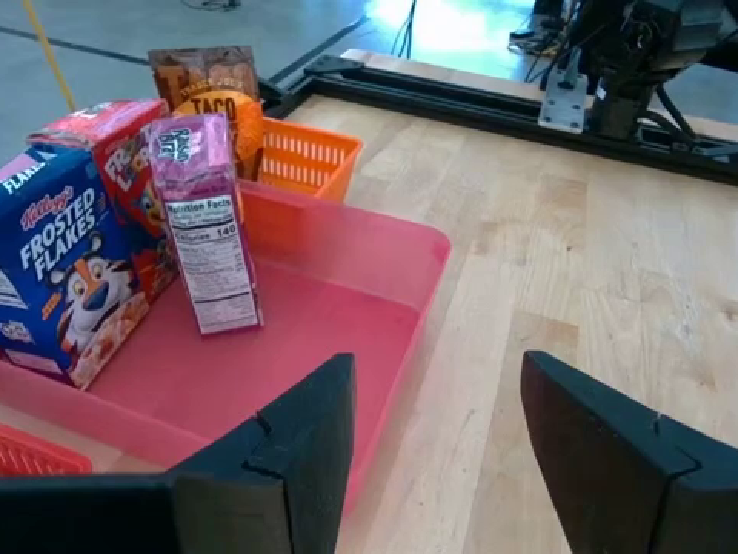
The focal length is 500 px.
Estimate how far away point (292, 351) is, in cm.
32.8
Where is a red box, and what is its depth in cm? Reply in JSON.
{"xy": [103, 130], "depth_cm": 27.4}
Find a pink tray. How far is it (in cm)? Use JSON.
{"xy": [349, 285], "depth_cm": 37.7}
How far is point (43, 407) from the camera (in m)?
0.26
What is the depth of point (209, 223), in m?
0.26
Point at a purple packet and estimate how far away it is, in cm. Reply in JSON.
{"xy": [189, 143], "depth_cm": 26.6}
